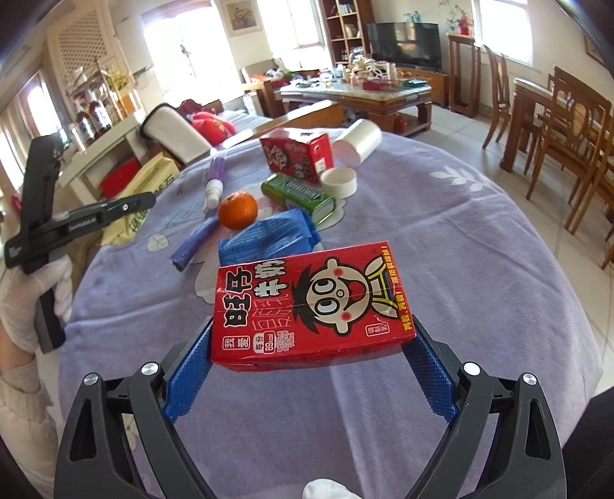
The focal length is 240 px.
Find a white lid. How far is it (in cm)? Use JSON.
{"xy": [338, 181], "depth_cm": 22.1}
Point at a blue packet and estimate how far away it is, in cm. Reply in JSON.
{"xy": [268, 238], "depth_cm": 18.0}
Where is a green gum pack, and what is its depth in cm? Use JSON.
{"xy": [297, 194], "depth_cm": 20.9}
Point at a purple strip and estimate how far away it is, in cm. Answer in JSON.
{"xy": [193, 245], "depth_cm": 21.0}
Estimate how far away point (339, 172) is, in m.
0.23
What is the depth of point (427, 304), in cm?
13.8
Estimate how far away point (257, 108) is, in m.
2.56
